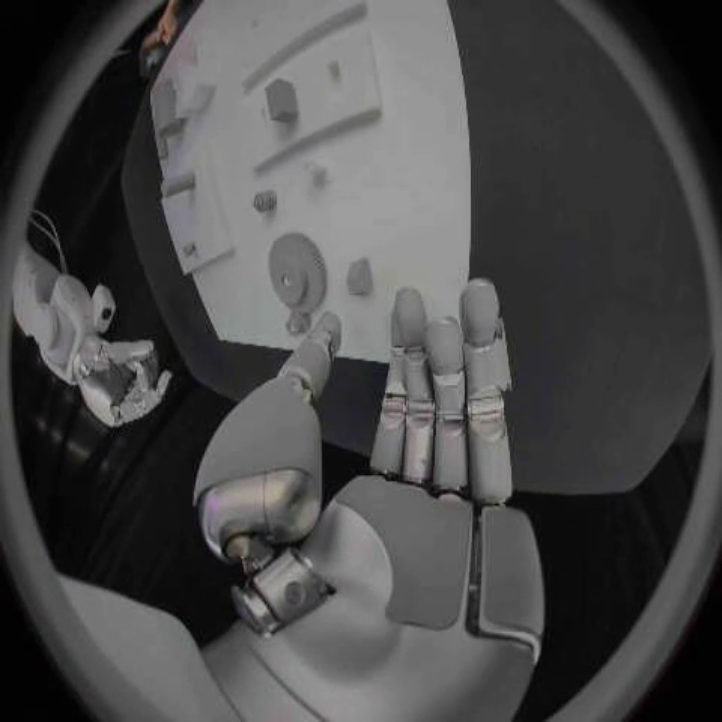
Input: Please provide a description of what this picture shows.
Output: A wrist-mounted fisheye view shows a grey robotic hand reaching toward a pale work surface holding a round, gear-like disc and several small parts, with another robotic hand at the left.
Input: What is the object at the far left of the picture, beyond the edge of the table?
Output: It is another robotic hand.
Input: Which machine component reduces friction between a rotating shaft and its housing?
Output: A bearing
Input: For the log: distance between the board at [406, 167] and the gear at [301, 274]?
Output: Roughly 10.8 cm
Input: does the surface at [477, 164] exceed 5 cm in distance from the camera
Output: Yes
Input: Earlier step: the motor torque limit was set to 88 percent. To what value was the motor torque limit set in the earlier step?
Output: The motor torque limit was set to 88 percent.
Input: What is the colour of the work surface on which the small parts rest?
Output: White or pale grey
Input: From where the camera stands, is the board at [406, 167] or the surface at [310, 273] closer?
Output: The board at [406, 167]
